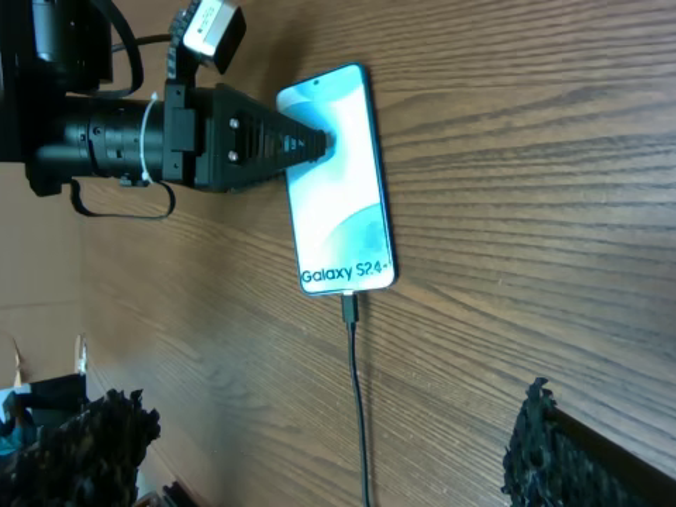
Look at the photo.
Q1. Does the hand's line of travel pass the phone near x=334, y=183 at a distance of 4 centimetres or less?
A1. yep

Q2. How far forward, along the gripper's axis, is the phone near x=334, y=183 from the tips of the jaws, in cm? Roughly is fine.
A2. Close to 25 centimetres.

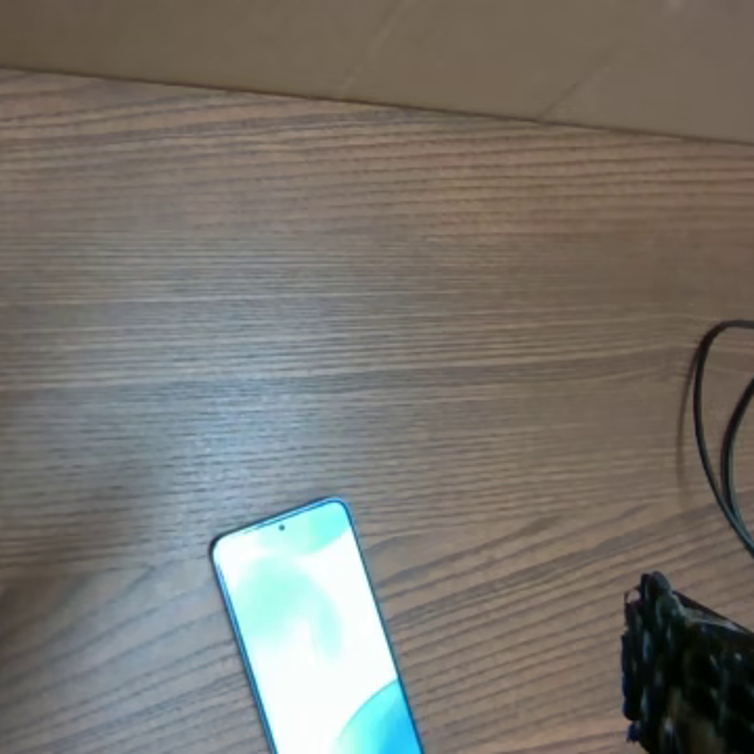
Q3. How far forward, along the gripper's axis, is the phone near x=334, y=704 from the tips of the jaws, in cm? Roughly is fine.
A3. Close to 17 centimetres.

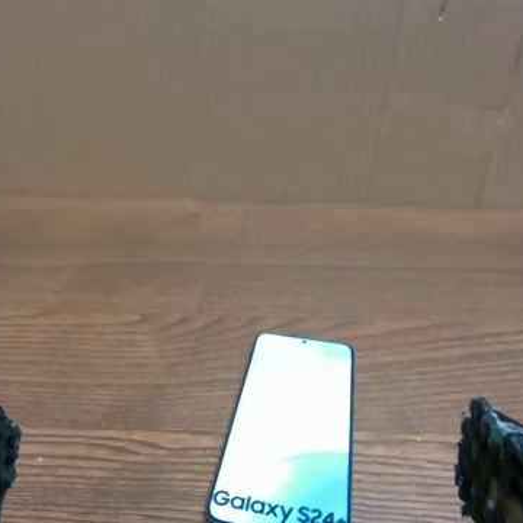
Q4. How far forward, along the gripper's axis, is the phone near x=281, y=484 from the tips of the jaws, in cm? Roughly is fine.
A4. Close to 11 centimetres.

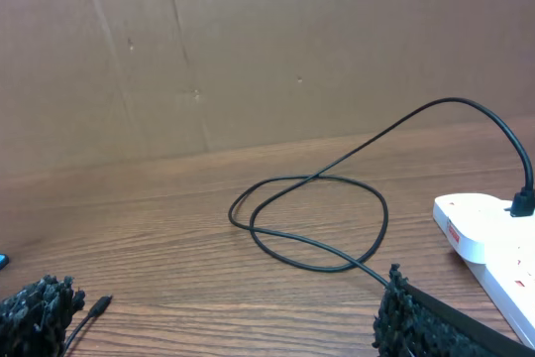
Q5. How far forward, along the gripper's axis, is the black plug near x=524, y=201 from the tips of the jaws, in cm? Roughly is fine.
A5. Close to 16 centimetres.

